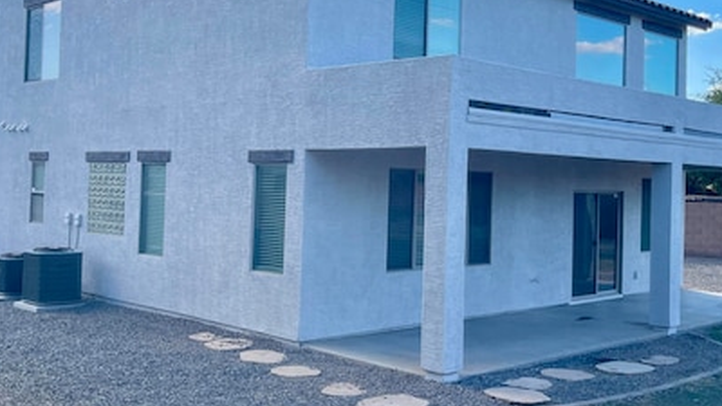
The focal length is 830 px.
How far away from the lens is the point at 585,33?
15326 millimetres

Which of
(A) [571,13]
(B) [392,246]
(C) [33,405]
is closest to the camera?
(C) [33,405]

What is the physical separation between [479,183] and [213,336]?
4850 mm

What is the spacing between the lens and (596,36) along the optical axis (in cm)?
1554

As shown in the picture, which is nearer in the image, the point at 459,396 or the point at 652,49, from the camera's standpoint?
the point at 459,396

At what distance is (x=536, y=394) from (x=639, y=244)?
9166 millimetres

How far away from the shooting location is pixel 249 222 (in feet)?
37.9

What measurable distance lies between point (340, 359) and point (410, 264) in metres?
2.48

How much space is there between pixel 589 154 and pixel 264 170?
4.39 metres

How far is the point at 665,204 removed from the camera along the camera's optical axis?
481 inches

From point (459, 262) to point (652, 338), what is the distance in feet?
15.2

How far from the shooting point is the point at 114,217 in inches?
556

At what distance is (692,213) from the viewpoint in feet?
88.8

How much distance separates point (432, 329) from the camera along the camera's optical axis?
8984 millimetres

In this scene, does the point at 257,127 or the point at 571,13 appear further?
the point at 571,13

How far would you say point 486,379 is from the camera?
9.30 meters

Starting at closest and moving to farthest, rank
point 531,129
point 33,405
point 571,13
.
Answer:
1. point 33,405
2. point 531,129
3. point 571,13

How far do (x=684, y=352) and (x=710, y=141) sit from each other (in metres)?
3.81

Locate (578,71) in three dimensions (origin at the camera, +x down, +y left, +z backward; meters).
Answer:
(-2.45, -4.04, -15.20)

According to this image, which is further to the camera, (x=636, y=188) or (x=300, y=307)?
(x=636, y=188)

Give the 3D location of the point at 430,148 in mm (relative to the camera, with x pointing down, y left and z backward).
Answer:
(-590, -756, -8942)

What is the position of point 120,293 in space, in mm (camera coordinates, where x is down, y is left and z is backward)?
(1499, 4025, -13977)

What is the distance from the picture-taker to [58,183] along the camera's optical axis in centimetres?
1547
